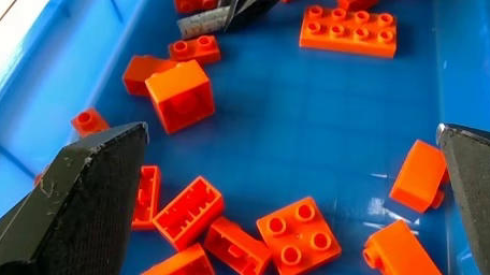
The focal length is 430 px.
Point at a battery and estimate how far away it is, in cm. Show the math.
Position in the image: (202, 18)
Edge pixels: (179, 30), (228, 16)
Apparent size = √((228 - 179)² + (30 - 16)²) = 51 px
True size ≈ 3.1 cm
Distance = focal length · true size / apparent size = 430 · 3.1 / 51 = 26.1 cm
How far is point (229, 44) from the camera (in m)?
0.261
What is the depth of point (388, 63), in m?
0.254
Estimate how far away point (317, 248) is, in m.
0.181
